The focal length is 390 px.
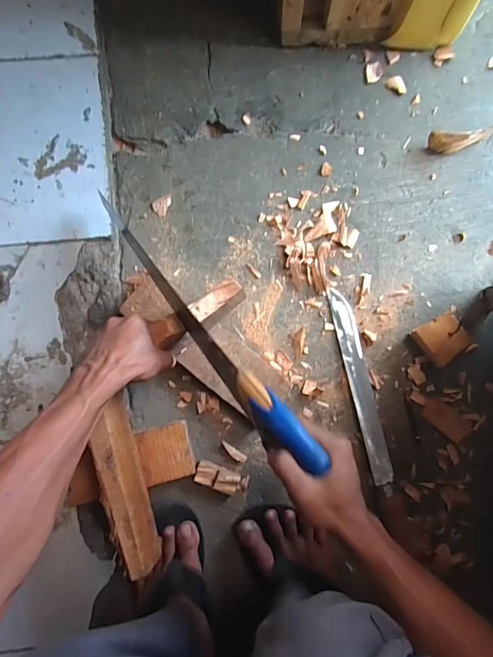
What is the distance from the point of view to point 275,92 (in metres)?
0.633

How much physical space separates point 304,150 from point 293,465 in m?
0.491

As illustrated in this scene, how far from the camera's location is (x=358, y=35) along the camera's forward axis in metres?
0.613

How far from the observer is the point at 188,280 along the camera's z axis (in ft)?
2.028

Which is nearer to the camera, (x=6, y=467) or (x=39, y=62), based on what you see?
(x=6, y=467)

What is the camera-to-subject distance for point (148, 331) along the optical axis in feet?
1.636

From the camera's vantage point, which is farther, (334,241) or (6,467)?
(334,241)

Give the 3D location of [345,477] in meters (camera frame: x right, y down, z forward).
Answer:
(0.097, 0.145, 0.367)

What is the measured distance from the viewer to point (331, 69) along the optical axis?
2.078 feet

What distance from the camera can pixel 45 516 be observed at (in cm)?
33.6

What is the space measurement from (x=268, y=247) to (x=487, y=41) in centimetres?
48.6

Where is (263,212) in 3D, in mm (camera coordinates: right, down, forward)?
(29, -182, 617)

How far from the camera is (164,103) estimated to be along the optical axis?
64.3 centimetres

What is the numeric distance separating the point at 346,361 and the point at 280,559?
0.977 ft

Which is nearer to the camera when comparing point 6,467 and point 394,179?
point 6,467

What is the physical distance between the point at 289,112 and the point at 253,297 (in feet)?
0.995

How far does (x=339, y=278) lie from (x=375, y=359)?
0.448ft

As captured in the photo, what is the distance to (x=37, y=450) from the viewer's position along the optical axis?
1.143 ft

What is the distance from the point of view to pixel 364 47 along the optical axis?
62.8cm

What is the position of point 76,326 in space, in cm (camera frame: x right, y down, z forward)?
(-26.0, -0.2, 61.2)

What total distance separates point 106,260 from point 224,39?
0.405 meters
